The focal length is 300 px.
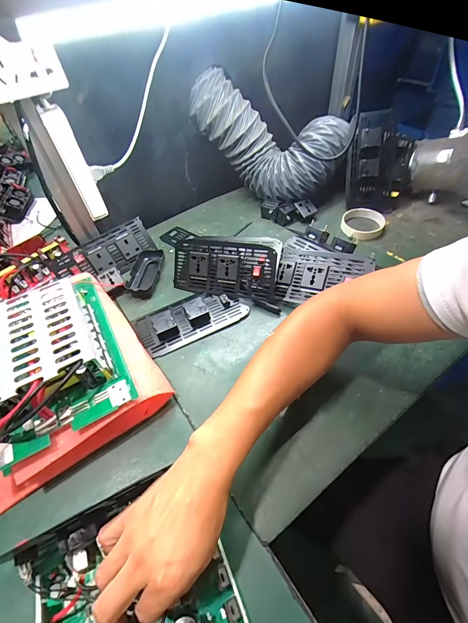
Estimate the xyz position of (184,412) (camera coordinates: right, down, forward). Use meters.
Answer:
(-0.068, 0.139, 0.405)

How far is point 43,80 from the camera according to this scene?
0.36 m

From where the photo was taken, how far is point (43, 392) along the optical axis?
33.4cm

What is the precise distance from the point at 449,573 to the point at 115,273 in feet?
2.09

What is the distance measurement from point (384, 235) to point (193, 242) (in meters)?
0.39

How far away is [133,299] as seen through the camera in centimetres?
54.0

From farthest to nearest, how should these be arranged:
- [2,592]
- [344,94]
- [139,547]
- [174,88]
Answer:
1. [344,94]
2. [174,88]
3. [2,592]
4. [139,547]

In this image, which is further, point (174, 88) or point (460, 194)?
point (460, 194)

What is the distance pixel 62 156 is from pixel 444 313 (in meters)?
0.55

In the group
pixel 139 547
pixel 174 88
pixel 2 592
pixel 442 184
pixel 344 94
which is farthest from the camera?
pixel 344 94

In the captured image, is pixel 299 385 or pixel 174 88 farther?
pixel 174 88

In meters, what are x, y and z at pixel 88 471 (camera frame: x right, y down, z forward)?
(-0.181, 0.199, 0.366)

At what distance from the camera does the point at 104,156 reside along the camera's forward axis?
0.55 meters

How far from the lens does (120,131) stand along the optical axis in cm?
54.0

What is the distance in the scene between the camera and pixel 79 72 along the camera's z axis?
0.47 metres

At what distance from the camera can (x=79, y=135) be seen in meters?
0.53

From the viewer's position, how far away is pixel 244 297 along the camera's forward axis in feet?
1.66

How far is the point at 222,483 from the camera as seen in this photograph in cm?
25.9

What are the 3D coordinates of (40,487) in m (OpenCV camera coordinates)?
(-0.232, 0.212, 0.355)

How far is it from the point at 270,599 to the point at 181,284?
0.44 m

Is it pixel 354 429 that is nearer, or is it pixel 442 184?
pixel 354 429

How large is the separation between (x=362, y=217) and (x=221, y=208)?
0.32 meters

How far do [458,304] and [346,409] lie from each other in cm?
19.9
